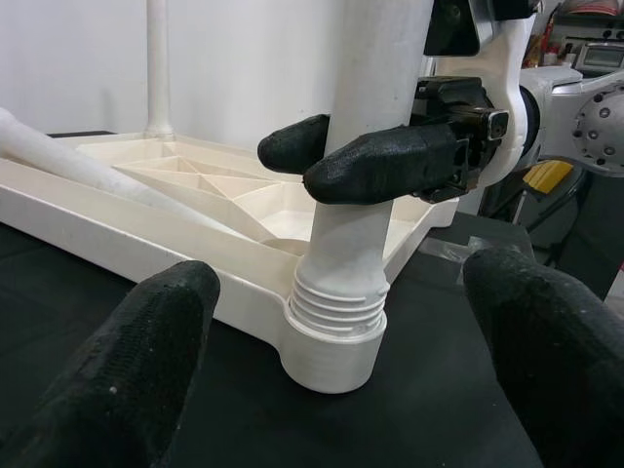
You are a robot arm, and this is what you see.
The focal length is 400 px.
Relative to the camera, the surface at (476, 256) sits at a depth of 9.7 centimetres.
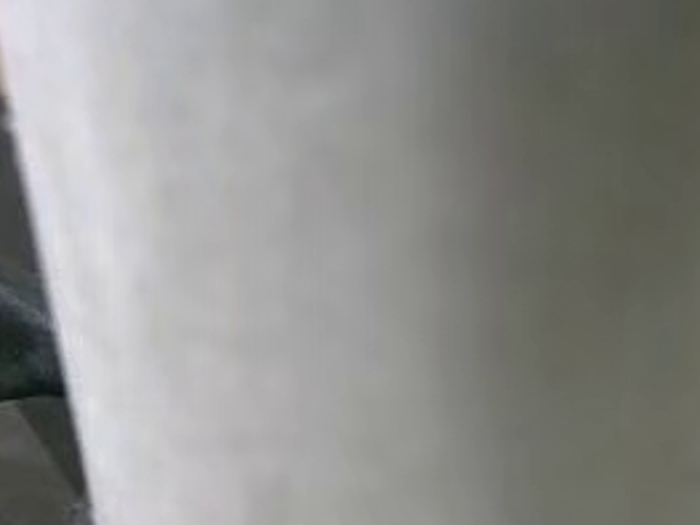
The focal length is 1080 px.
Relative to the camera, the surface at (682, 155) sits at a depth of 3.9 centimetres.
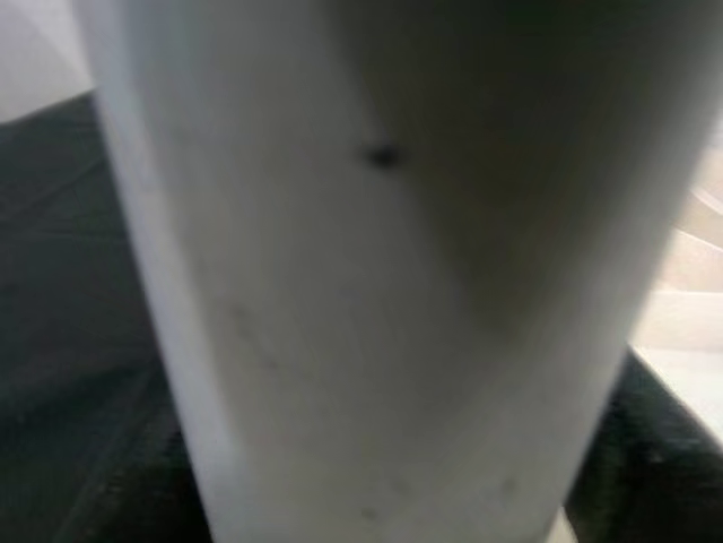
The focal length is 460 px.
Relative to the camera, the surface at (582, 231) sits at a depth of 5.0 centimetres.
